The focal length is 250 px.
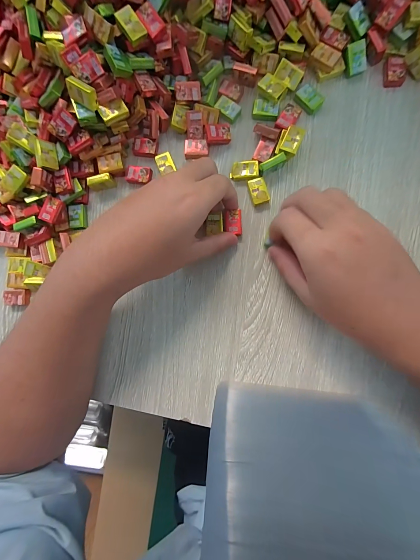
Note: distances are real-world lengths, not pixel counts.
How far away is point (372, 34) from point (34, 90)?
1.070ft

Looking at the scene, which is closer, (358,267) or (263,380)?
(358,267)

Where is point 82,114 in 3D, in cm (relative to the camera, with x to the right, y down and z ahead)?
(-11.9, -15.5, 23.1)

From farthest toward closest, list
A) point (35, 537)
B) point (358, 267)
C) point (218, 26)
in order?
1. point (218, 26)
2. point (35, 537)
3. point (358, 267)

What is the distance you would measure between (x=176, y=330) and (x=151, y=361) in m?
0.04

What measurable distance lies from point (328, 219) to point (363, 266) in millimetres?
41

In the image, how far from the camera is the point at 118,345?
10.42 inches

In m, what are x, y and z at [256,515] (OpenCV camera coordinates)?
(0.039, 0.197, 0.207)

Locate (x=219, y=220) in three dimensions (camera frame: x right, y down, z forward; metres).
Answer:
(0.009, -0.060, 0.251)

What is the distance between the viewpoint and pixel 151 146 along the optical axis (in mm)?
262

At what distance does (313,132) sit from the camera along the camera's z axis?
0.25 m

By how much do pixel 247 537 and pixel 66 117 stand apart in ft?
1.32

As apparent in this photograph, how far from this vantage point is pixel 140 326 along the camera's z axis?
264 millimetres

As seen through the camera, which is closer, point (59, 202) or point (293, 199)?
point (293, 199)

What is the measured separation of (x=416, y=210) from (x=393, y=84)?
0.416 feet

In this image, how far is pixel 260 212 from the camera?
10.00 inches

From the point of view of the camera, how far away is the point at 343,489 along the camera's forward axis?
0.623ft

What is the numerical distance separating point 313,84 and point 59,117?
255 mm

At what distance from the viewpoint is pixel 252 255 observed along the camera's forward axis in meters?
0.25

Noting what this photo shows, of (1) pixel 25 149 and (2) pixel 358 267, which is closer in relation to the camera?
(2) pixel 358 267

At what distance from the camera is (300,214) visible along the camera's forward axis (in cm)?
19.2

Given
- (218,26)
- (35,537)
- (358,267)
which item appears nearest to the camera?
(358,267)

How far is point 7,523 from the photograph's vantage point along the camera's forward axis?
0.622 feet
